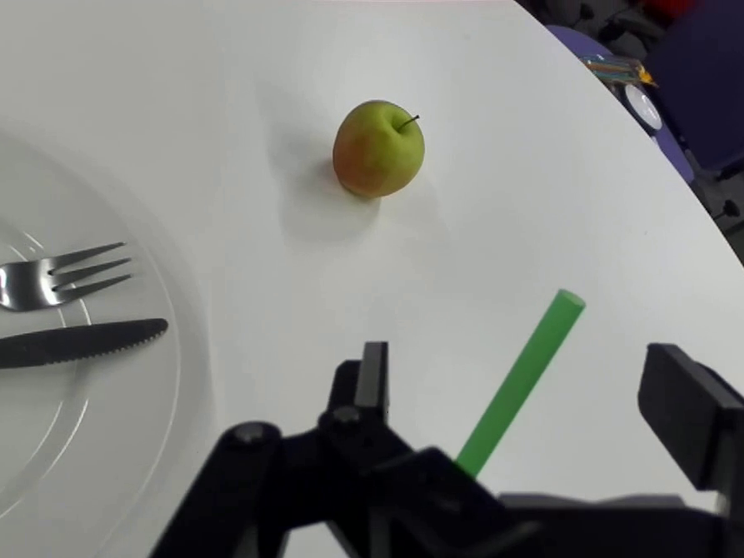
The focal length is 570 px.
1. Which is closer to the camera if you compare the apple @ (380, 148) and the green straw @ (565, 309)?
I'd say the green straw.
2. Set the gripper width for the apple @ (380, 148): how wide is it (cm)?
7 cm
3. Please tell me the depth of the white plate @ (21, 450) as seen from the camera. Report lengths in cm.
Around 25 cm.
